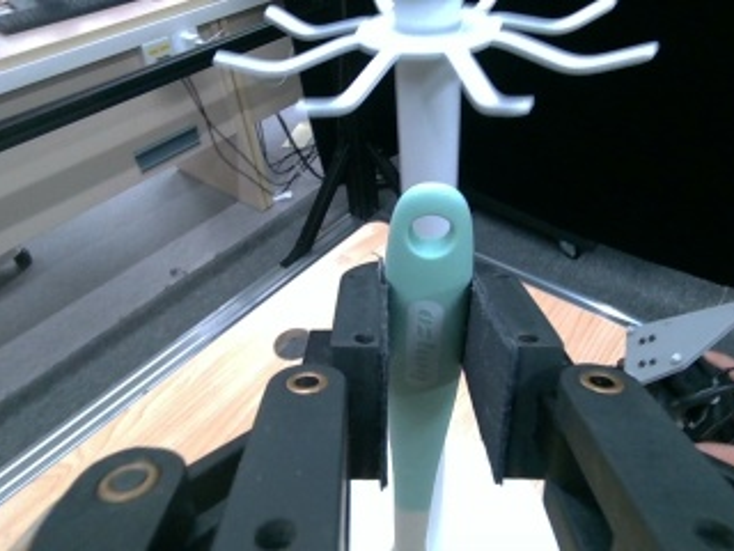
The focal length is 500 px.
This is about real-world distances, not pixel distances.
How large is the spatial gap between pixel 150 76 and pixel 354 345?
1162 millimetres

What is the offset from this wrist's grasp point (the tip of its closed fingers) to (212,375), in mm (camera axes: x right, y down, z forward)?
(-190, 108, 465)

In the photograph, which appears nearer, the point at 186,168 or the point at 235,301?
the point at 235,301

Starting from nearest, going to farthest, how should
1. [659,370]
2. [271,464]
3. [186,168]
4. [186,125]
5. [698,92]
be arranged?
[271,464]
[659,370]
[698,92]
[186,125]
[186,168]

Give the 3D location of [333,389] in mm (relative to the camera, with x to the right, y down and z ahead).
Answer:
(-5, 16, 69)

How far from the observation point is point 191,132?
1569 mm

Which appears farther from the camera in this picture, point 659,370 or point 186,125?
point 186,125

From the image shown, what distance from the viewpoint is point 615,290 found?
1421 millimetres

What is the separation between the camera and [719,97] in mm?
1049

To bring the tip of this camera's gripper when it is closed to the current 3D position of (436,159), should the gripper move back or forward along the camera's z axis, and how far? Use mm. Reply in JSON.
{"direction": "forward", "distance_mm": 35}

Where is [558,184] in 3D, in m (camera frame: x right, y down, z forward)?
(0.561, -0.266, 1.449)

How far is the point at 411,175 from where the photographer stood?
0.154 meters

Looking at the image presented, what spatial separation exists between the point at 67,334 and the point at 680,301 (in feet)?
5.837

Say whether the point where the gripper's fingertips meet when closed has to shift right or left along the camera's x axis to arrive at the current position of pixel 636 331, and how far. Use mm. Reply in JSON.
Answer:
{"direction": "right", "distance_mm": 187}

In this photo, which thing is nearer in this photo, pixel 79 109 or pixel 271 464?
pixel 271 464

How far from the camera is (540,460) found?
8.1 cm

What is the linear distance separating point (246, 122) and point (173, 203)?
0.509 metres

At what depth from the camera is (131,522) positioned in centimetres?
5.0

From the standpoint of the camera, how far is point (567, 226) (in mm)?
1519

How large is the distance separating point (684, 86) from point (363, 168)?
35.73 inches

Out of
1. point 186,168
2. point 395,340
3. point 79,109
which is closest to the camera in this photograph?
point 395,340

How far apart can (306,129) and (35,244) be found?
111.7 centimetres

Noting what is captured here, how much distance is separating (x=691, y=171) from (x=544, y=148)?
37.2 centimetres

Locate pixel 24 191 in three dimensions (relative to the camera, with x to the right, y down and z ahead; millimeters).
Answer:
(-873, -213, 1271)

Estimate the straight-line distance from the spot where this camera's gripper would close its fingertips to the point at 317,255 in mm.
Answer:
1568

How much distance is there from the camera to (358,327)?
3.18 inches

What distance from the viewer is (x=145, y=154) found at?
1486 mm
